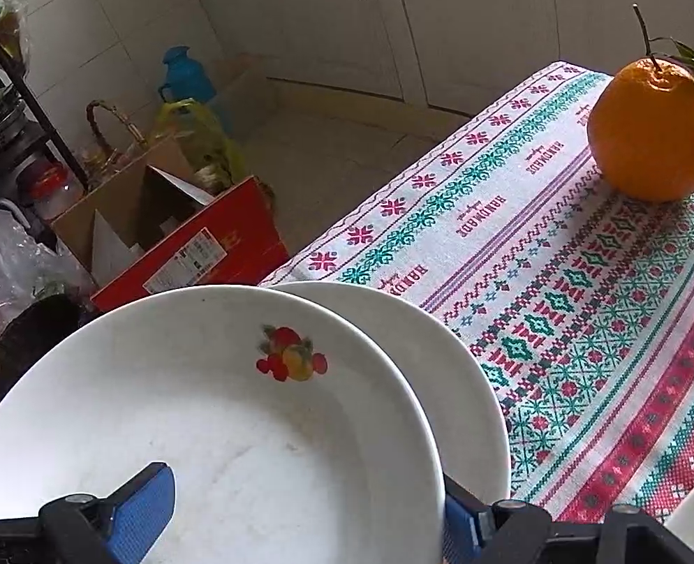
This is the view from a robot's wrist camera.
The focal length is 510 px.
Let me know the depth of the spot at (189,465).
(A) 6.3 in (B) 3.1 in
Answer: A
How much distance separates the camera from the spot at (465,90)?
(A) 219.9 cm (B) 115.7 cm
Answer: B
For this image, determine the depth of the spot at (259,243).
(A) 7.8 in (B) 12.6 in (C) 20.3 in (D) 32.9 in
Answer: D
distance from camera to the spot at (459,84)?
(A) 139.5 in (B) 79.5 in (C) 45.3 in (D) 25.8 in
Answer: C
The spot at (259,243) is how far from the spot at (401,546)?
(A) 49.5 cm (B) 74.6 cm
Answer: B
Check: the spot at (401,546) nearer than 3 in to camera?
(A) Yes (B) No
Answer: B
